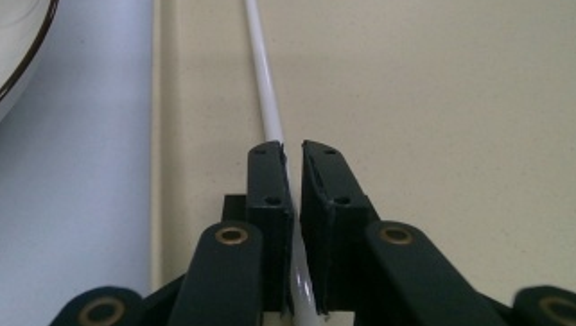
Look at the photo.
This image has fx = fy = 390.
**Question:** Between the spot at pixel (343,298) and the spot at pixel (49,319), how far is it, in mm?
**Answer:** 72 millimeters

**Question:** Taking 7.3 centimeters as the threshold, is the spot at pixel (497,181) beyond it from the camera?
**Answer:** Yep

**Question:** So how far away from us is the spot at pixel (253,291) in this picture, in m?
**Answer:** 0.06 meters

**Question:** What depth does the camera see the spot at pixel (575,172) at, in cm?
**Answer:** 15 centimeters

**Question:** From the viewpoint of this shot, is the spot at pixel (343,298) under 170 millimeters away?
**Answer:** Yep

